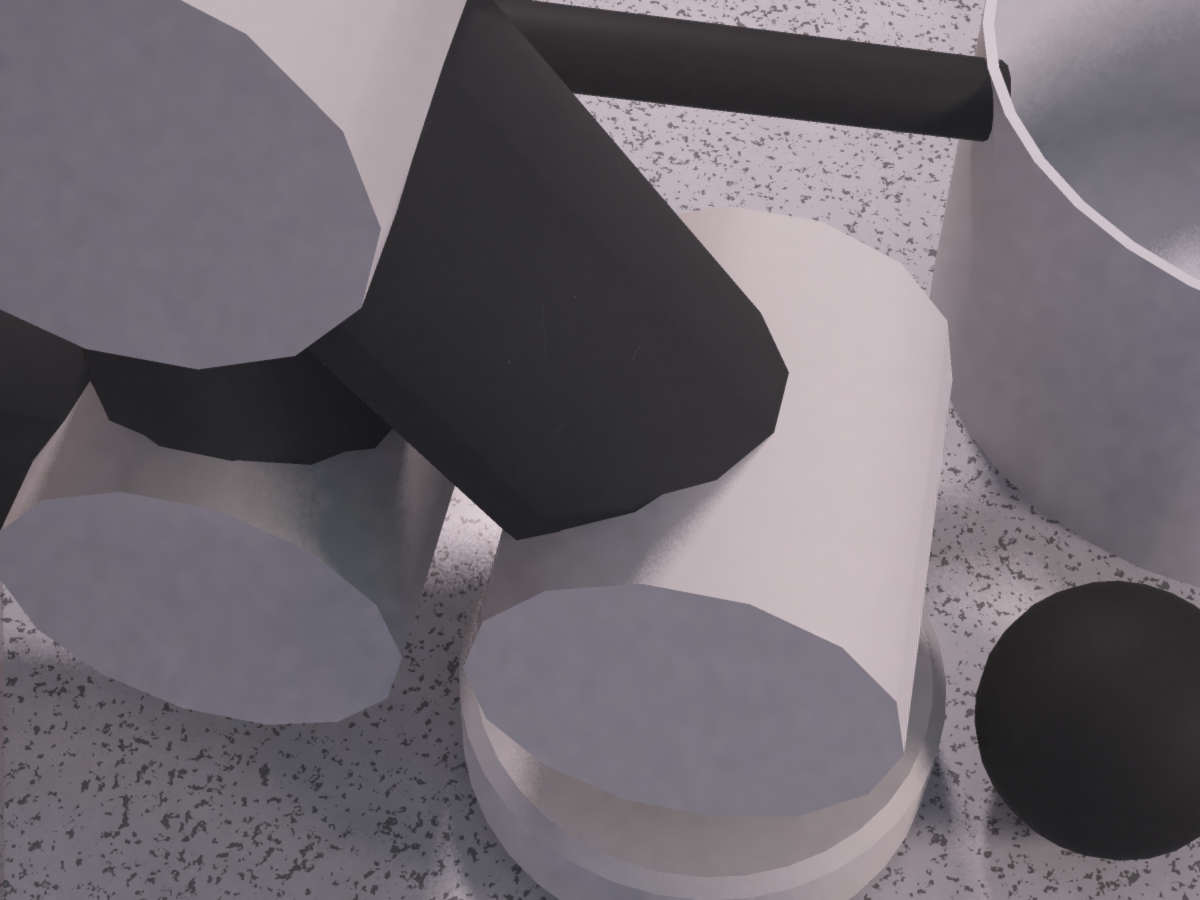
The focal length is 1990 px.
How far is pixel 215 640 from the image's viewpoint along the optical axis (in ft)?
1.502

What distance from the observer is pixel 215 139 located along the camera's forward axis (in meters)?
0.308

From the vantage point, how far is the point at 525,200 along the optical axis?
14.16 inches

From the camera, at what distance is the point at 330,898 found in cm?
50.2

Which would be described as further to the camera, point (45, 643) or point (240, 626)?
point (45, 643)

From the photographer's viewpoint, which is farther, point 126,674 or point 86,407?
point 126,674

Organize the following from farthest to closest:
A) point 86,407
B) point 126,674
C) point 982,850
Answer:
point 982,850, point 126,674, point 86,407

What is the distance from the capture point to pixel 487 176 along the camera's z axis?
1.160ft

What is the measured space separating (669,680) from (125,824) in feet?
0.581

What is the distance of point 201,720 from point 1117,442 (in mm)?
257

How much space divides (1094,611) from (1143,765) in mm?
39

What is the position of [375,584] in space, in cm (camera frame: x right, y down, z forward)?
(-4.9, 2.9, 43.1)

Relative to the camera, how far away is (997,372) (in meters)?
0.562

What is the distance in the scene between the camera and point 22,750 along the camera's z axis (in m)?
0.525

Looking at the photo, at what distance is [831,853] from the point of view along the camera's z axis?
475 mm

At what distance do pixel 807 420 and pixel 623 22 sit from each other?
0.141 meters

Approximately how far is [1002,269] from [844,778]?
17.0cm

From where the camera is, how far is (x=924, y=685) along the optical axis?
1.647ft

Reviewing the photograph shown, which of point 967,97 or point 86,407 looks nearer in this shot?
point 86,407

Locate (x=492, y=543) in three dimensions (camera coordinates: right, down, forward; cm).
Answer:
(-3.1, 2.7, 56.7)

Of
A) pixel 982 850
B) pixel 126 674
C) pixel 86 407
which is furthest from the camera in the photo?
pixel 982 850

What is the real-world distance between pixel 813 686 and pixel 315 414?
0.117 metres

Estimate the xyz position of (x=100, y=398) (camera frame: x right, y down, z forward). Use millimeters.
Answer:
(-109, -11, 433)
